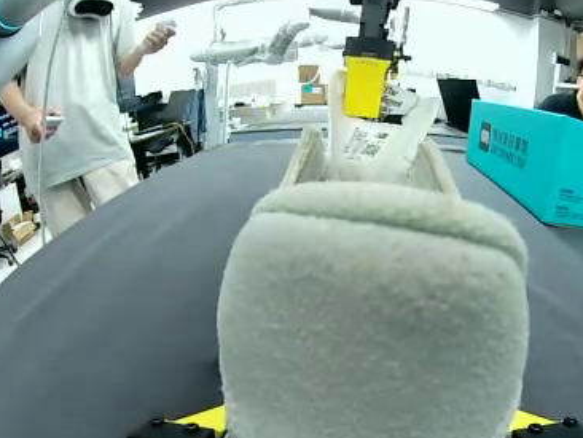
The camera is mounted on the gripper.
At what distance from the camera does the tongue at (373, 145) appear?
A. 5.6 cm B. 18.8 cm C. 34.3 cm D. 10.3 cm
B

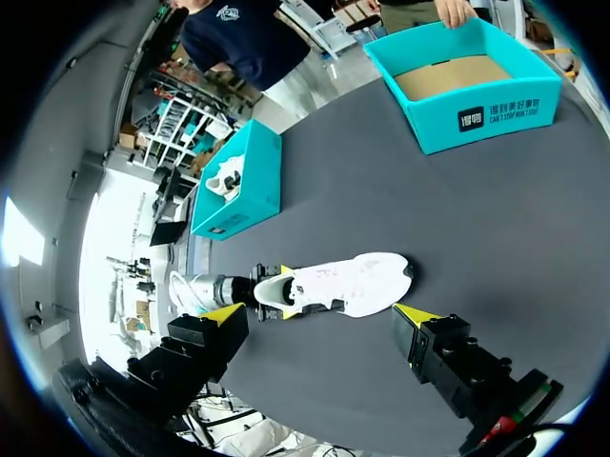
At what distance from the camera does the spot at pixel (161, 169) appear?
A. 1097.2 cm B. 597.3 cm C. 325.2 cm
C

